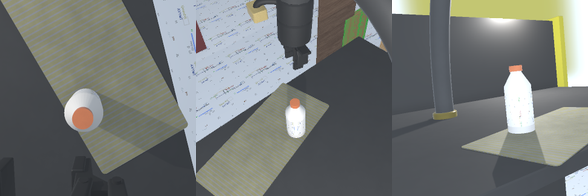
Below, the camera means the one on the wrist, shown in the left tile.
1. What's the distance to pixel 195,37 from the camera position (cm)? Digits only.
132.2
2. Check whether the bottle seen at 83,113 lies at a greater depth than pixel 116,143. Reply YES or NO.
NO.
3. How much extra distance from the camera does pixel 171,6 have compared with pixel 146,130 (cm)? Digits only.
82.3
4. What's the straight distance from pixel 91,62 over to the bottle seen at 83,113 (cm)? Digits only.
17.2
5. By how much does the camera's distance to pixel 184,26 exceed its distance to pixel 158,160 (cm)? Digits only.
82.9
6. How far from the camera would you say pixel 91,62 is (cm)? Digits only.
45.1
